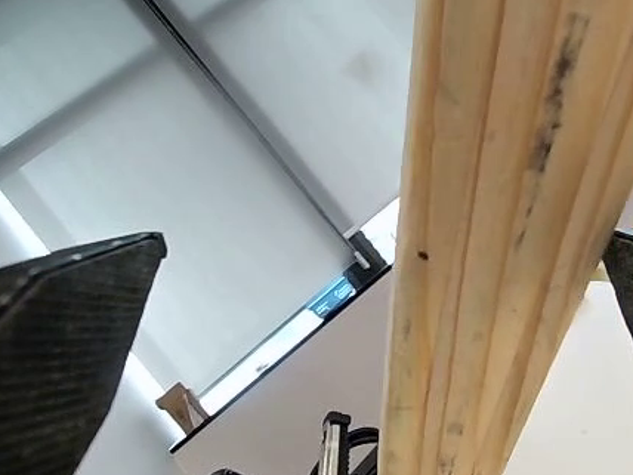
point x=33, y=286 camera depth = 6.8 cm
point x=469, y=136 camera depth = 6.5 cm
point x=583, y=219 camera depth = 7.6 cm
point x=123, y=296 camera depth = 9.0 cm
point x=590, y=46 camera depth = 5.8 cm
point x=417, y=268 camera depth = 8.2 cm
